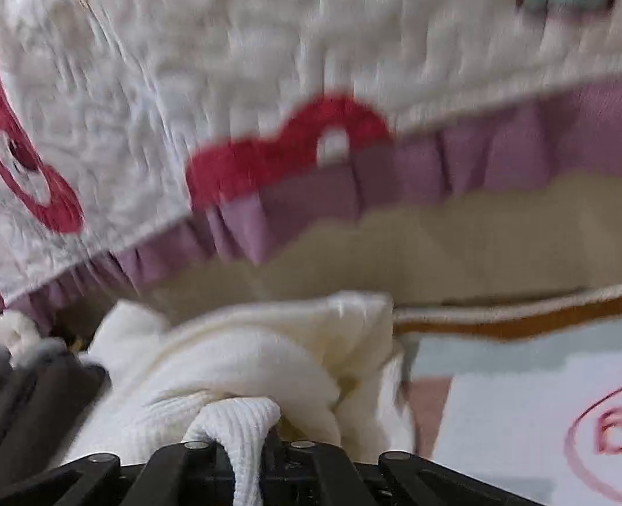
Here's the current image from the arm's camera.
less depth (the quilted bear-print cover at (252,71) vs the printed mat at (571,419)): The printed mat.
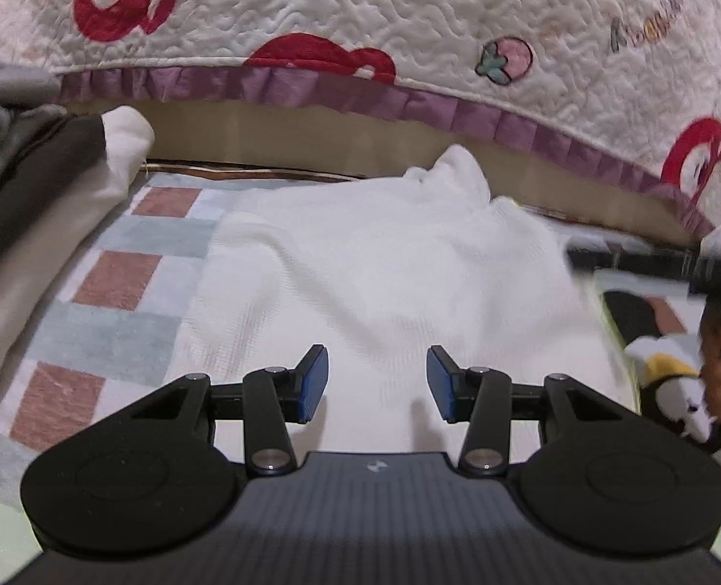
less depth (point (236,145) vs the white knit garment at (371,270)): The white knit garment at (371,270).
